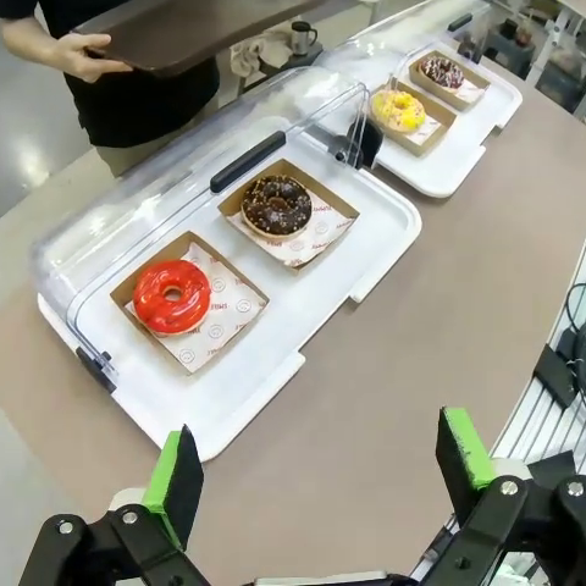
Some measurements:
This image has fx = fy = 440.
The chocolate donut @ (277, 205) measures 93 millimeters across.
The dark sprinkled donut @ (444, 72) lies at roughly 750 millimeters from the camera.
Of the chocolate donut @ (277, 205) and the yellow donut @ (398, 110), the one sitting further away is the yellow donut.
The camera is separated from the red donut @ (172, 296) by 510 millimeters.
